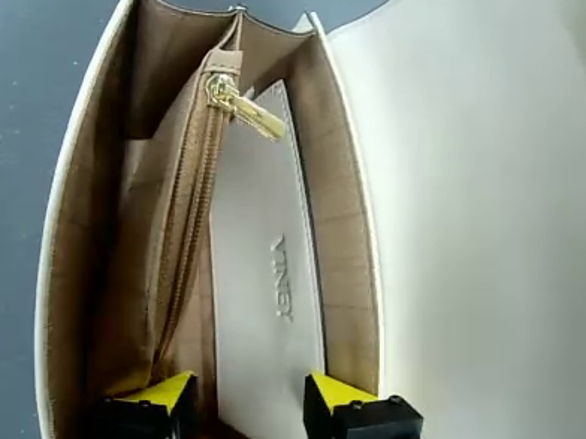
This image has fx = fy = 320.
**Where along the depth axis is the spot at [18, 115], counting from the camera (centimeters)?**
roughly 13.3 cm

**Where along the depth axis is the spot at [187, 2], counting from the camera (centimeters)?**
roughly 21.7 cm

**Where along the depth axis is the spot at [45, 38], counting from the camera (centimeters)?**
roughly 14.8 cm

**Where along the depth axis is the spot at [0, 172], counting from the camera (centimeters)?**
roughly 12.3 cm

